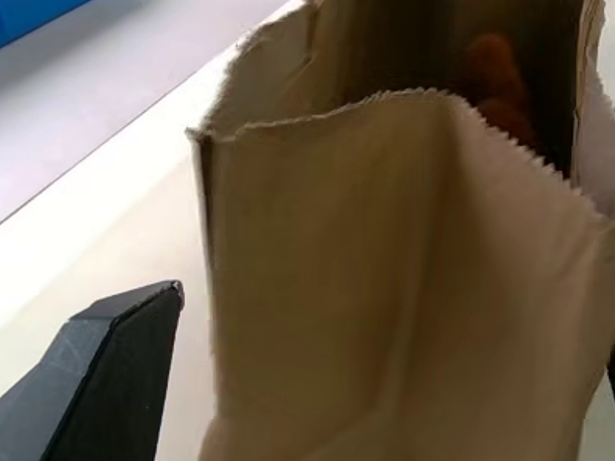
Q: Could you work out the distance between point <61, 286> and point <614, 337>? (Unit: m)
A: Approximately 0.258 metres
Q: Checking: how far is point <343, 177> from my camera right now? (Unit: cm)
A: Approximately 10.5 centimetres
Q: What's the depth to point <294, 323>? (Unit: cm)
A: Approximately 11.9 centimetres
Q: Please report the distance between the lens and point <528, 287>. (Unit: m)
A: Approximately 0.092 metres
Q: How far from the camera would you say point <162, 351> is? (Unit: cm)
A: Approximately 9.2 centimetres
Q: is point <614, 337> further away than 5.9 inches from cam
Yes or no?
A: No
